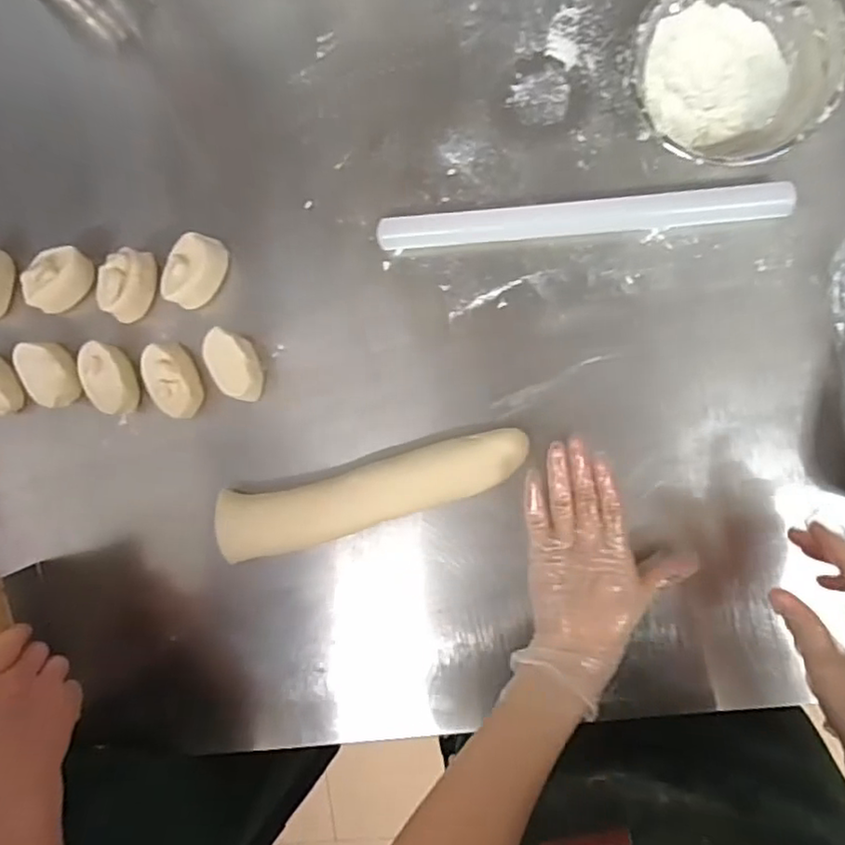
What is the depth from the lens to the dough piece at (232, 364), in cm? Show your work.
Opposite edges: (215, 327), (252, 402)
Physical size across the line of sight ≈ 7.4 cm
Size in pixels = √((252 - 215)² + (402 - 327)²) = 84 px
Focal length ≈ 610 px
Distance from the camera = focal length · physical size / size in pixels = 610 · 7.4 / 84 = 53.7 cm
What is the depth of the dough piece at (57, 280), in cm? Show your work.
Opposite edges: (20, 279), (95, 279)
Physical size across the line of sight ≈ 6.9 cm
Size in pixels = 95 - 20 = 75 px
Distance from the camera = focal length · physical size / size in pixels = 610 · 6.9 / 75 = 56.1 cm
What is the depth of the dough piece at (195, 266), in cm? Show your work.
Opposite edges: (214, 238), (181, 308)
Physical size across the line of sight ≈ 6.9 cm
Size in pixels = √((214 - 181)² + (308 - 238)²) = 77 px
Distance from the camera = focal length · physical size / size in pixels = 610 · 6.9 / 77 = 54.7 cm
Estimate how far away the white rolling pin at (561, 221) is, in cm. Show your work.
Opposite edges: (377, 239), (796, 199)
Physical size across the line of sight ≈ 34.7 cm
Size in pixels = √((796 - 377)² + (239 - 199)²) = 421 px
Distance from the camera = focal length · physical size / size in pixels = 610 · 34.7 / 421 = 50.3 cm
